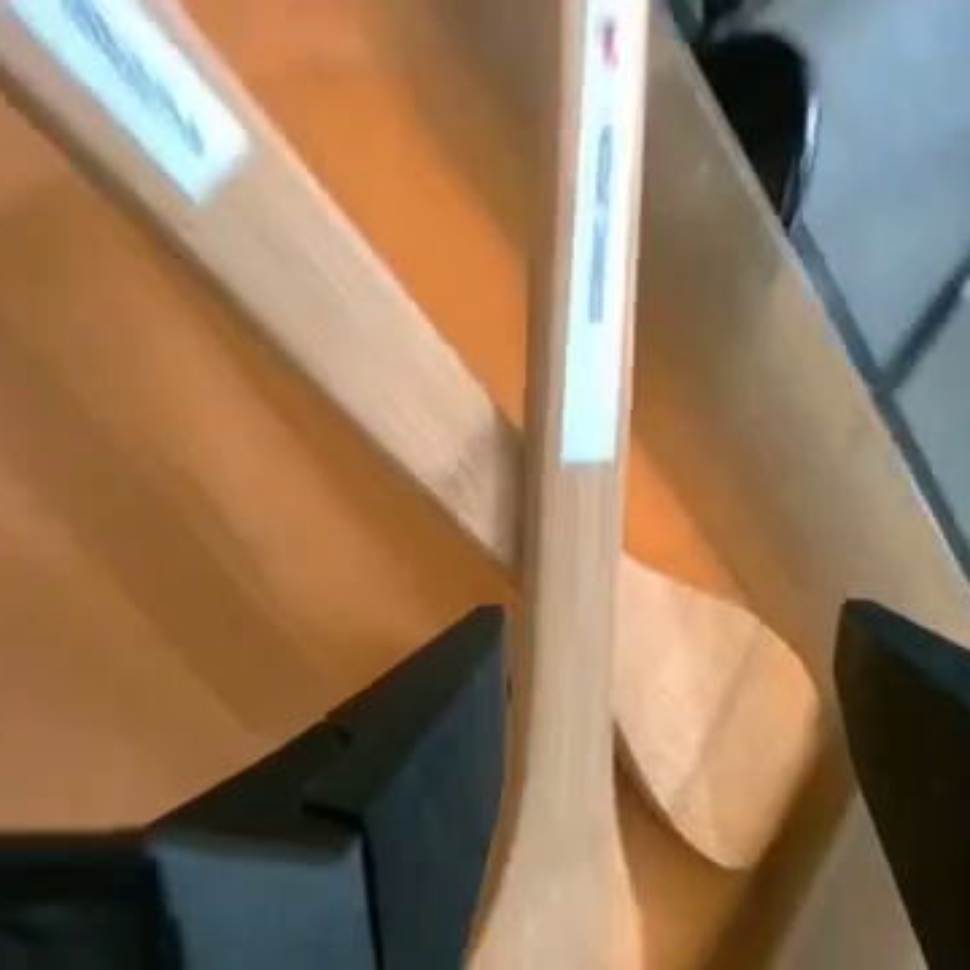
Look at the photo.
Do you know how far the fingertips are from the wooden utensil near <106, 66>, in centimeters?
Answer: 9.7
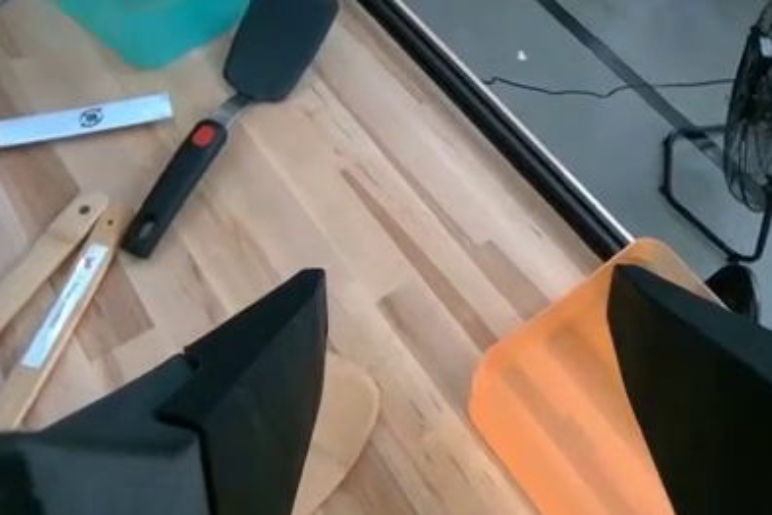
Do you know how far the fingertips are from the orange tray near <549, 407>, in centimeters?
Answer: 37.3
